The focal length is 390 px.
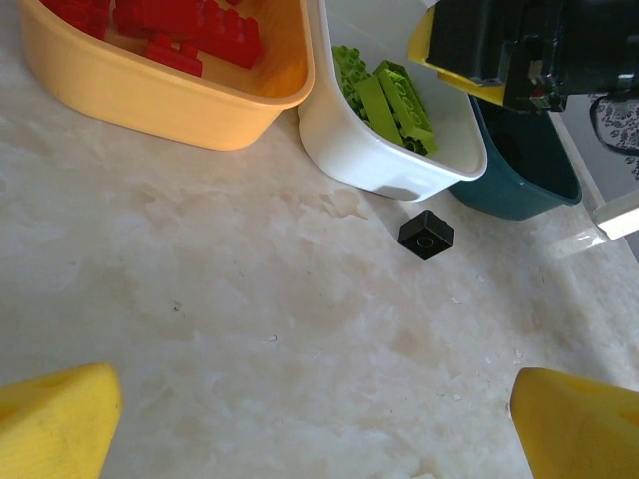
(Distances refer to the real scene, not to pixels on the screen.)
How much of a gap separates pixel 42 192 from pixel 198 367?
118mm

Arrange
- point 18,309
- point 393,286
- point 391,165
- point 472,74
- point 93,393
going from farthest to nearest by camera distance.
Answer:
point 393,286 > point 391,165 > point 472,74 > point 18,309 > point 93,393

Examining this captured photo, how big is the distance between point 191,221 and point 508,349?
29.0 centimetres

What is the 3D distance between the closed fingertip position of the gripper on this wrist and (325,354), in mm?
154

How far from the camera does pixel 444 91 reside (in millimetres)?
383

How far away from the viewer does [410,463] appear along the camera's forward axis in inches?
9.55

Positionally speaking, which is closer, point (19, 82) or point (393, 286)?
point (19, 82)

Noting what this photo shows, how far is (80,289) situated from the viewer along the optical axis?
186mm

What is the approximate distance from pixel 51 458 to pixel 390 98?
330 mm

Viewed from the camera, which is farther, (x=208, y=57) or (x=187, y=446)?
(x=208, y=57)

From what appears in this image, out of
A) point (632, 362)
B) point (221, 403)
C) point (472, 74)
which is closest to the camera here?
point (221, 403)

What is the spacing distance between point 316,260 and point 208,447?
13.1 centimetres

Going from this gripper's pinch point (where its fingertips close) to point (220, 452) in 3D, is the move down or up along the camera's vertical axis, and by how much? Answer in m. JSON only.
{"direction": "down", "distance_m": 0.067}

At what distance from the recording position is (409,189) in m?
0.319

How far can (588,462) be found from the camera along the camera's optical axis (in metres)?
0.070

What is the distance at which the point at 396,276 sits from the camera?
0.307 meters

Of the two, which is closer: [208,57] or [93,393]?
[93,393]

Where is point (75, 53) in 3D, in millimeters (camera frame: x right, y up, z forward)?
(-108, 86, 176)

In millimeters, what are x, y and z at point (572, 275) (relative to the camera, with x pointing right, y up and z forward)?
(317, -40, 474)

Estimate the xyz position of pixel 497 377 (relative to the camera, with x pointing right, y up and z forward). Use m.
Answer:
(0.152, -0.111, 0.321)

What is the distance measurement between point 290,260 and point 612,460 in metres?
0.206

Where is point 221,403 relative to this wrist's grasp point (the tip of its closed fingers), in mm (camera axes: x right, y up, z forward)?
(-47, -47, 105)

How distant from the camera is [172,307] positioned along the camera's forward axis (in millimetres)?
206

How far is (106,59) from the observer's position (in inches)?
6.98

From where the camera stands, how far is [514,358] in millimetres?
344

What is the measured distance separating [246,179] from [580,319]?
1.338 feet

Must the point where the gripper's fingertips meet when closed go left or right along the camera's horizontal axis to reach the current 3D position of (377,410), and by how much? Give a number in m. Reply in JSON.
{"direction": "right", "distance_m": 0.040}
